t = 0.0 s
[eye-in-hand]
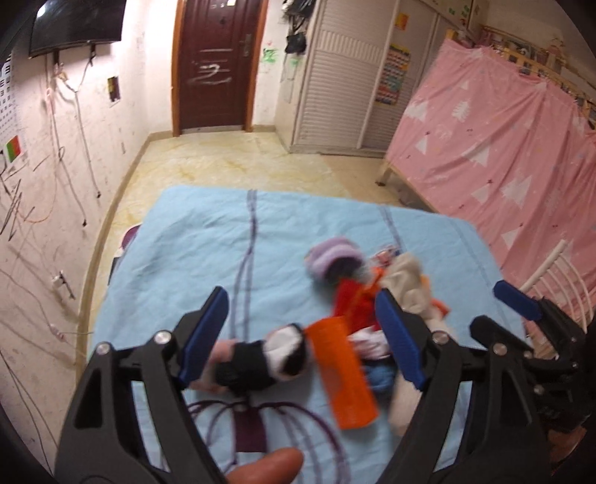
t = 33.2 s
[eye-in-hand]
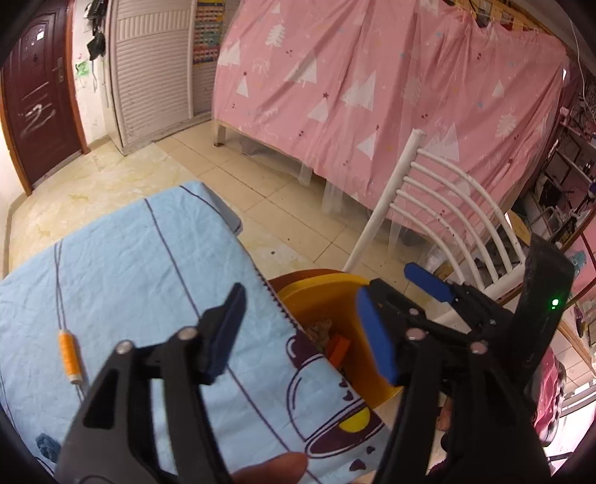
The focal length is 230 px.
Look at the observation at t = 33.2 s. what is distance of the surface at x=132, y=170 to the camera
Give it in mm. about 1392 mm
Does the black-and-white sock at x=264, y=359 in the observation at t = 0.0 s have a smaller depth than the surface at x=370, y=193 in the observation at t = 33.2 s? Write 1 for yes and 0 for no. 1
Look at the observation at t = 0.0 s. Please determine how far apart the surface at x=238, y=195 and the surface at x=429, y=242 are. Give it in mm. about 302 mm
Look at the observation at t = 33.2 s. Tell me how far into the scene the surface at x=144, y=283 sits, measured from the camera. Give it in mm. about 193 mm
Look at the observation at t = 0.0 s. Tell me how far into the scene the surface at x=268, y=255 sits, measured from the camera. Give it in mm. about 250 mm
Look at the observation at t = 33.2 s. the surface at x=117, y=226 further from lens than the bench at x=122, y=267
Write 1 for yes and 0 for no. 1
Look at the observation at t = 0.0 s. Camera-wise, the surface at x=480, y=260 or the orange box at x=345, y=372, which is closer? the orange box at x=345, y=372
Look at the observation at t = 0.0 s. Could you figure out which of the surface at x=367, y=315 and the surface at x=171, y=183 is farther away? the surface at x=171, y=183
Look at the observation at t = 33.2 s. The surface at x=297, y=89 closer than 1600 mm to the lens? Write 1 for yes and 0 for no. 1
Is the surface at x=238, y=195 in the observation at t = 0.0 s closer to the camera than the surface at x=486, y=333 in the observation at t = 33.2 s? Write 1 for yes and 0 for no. 0
